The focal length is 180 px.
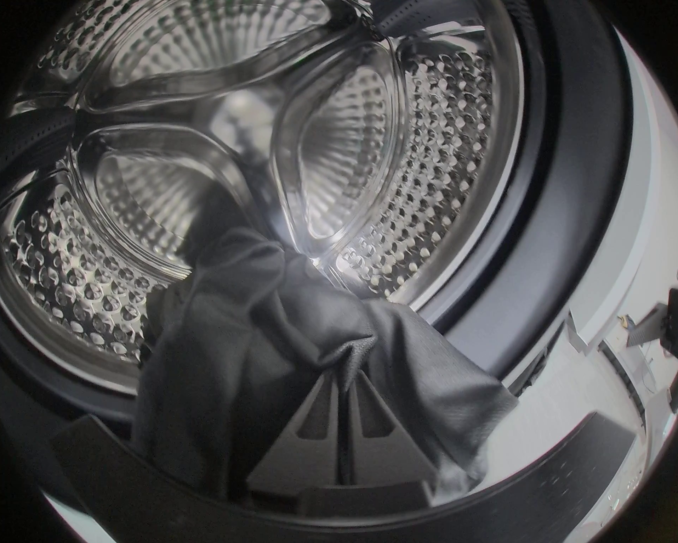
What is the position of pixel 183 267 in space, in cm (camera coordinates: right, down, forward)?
(-24.8, -0.6, 24.0)

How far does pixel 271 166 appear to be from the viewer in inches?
7.99

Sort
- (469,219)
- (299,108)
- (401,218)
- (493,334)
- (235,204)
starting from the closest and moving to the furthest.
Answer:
(493,334) < (469,219) < (299,108) < (235,204) < (401,218)

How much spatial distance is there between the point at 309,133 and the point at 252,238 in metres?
0.155

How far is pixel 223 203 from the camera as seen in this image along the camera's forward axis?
21.1 centimetres

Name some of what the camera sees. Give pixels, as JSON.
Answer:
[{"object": "dark grey cloth garment", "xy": [232, 339]}]

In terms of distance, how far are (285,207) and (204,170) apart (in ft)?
0.388

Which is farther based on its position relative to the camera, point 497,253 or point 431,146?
point 431,146

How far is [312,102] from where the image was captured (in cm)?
17.8

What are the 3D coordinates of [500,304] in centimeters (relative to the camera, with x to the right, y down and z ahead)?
(10.6, 2.2, 9.6)

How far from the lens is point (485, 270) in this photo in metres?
0.107

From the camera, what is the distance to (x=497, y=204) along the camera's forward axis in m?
0.103

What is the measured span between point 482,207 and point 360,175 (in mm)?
233

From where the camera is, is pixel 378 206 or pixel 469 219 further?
pixel 378 206

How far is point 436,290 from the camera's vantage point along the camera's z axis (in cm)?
13.0

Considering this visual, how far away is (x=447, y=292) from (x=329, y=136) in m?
0.247

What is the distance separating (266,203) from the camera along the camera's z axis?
0.230 meters

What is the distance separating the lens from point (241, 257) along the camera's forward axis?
158mm
